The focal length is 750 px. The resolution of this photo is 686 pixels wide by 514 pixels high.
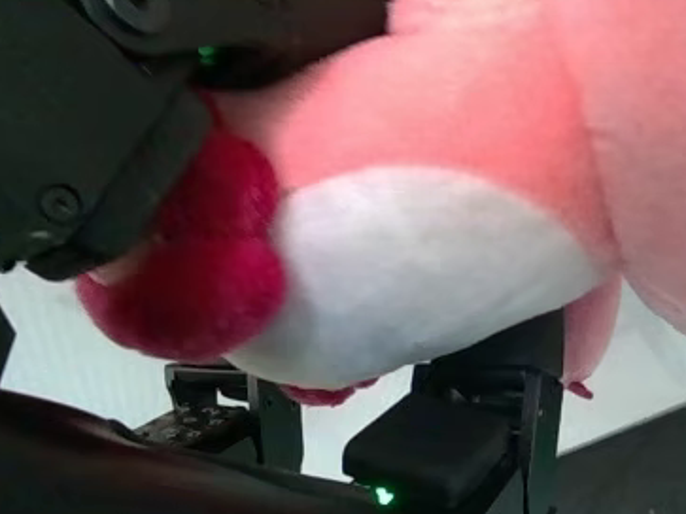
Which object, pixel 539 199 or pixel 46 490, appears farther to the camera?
pixel 539 199

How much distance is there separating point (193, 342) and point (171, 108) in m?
0.026

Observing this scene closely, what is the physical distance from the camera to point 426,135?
3.27 inches

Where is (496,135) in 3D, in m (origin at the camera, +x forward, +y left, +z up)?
(0.083, -0.017, 0.014)

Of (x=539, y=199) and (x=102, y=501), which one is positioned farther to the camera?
(x=539, y=199)

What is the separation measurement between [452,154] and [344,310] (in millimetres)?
22

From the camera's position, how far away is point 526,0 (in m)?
0.086

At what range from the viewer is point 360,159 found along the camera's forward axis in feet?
0.275

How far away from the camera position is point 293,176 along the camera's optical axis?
8.6 cm

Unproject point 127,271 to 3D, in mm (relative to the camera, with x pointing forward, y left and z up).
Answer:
(90, 24, -2)

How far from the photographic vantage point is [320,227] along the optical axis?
0.085 metres

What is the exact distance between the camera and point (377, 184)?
83 mm

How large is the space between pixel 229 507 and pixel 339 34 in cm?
5.4

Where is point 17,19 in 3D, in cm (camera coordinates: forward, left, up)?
(7.0, 2.7, 2.0)

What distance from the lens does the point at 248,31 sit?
82 millimetres

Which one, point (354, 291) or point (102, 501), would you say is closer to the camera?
point (102, 501)

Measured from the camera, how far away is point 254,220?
8.5cm

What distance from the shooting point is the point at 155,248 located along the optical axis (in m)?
0.088

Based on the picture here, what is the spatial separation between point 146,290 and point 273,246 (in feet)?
0.050
